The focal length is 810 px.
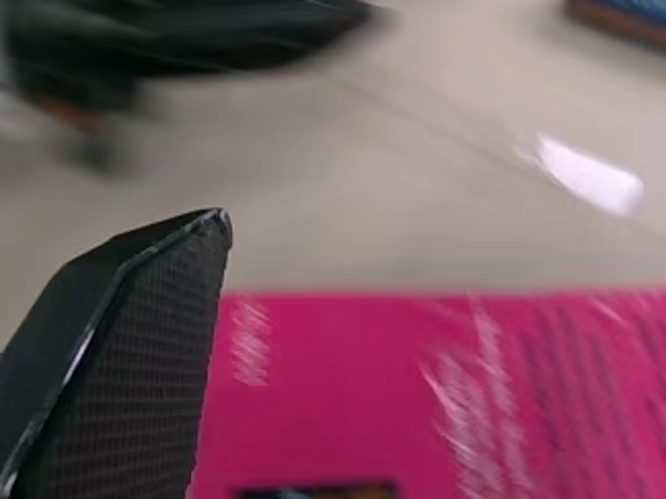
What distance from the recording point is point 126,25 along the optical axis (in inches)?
8.96

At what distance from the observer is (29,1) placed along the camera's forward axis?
0.228m

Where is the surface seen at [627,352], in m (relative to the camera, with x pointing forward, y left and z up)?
(0.271, -0.101, -0.035)

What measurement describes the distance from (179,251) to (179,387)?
0.014 m

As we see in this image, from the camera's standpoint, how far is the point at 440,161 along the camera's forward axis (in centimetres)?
33.2

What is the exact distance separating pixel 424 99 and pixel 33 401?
0.309 m

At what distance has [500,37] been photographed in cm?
39.2

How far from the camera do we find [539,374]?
26.3 cm

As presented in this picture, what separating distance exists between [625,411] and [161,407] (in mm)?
208

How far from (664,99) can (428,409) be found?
215mm

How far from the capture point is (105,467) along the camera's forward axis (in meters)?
0.072

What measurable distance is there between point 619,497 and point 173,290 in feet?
0.629

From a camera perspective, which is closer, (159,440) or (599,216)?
(159,440)

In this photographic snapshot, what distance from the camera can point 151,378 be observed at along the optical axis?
0.080m

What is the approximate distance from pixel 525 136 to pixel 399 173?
0.064 meters

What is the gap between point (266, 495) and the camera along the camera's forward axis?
0.232 meters

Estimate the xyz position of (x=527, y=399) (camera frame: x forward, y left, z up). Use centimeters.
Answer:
(25.7, -6.2, -4.7)

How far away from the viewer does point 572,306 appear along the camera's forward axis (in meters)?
0.283

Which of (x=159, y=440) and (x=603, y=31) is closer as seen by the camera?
(x=159, y=440)

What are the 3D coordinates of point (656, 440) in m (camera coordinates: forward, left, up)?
(0.249, -0.101, -0.060)
